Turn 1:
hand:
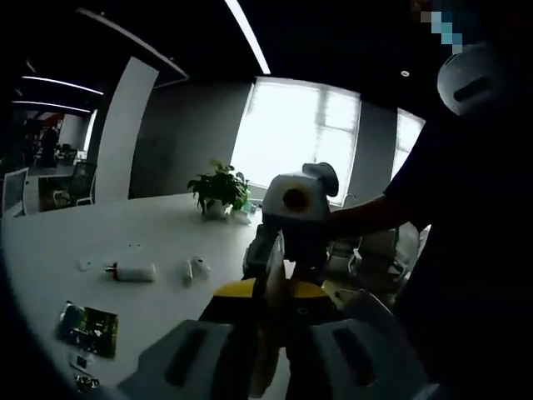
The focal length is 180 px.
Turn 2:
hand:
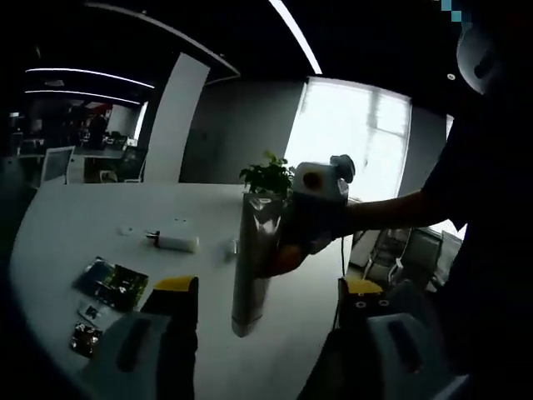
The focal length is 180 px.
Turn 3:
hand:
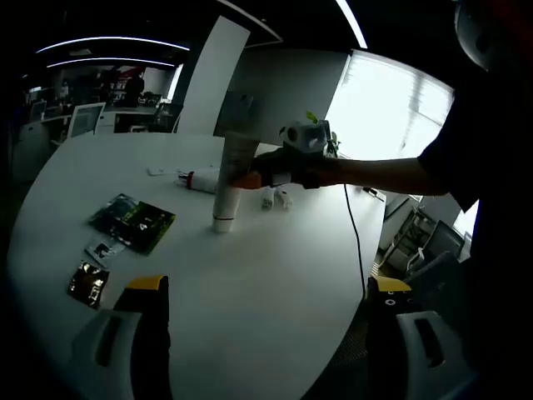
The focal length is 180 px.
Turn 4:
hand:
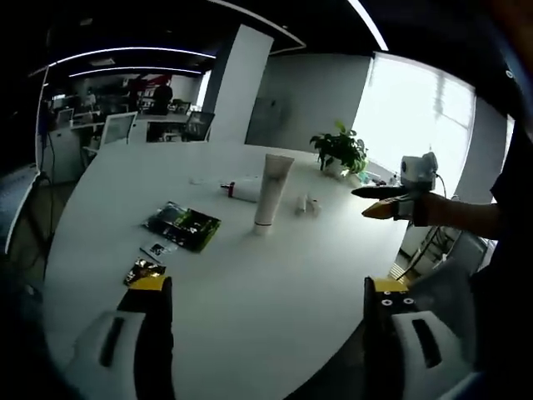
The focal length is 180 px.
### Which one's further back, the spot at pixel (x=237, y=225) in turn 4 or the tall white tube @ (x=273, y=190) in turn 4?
The spot at pixel (x=237, y=225) in turn 4

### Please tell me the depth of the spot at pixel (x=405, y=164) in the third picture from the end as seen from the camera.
Roughly 1.81 m

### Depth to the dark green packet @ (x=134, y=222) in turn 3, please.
Roughly 0.25 m

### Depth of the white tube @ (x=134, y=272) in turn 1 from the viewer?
Roughly 0.33 m

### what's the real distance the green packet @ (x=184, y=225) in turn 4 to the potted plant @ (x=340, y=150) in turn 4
Roughly 0.97 m

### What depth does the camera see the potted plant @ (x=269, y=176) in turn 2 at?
Roughly 1.09 m

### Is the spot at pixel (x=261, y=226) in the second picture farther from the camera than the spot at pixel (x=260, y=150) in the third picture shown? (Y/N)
N

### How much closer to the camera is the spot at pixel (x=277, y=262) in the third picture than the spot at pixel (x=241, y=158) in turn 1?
2.32 m

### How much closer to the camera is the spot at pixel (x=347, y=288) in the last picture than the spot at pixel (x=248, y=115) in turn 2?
2.61 m

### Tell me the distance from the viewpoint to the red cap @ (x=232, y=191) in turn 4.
Roughly 0.51 m

